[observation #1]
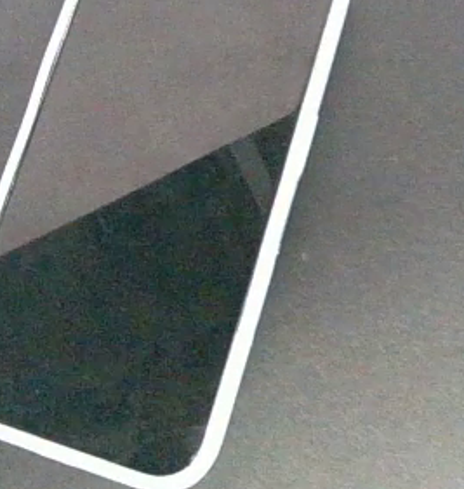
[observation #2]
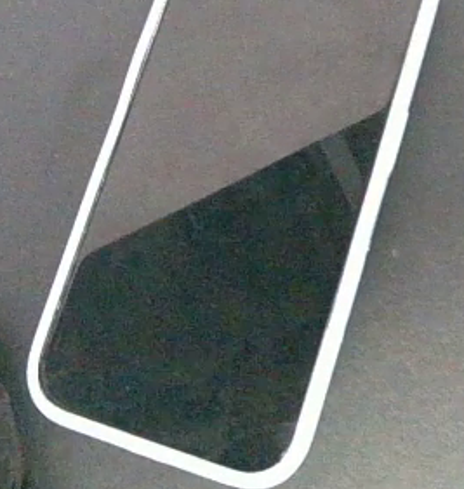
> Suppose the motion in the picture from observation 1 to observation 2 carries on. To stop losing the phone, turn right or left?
right
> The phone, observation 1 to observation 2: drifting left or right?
right
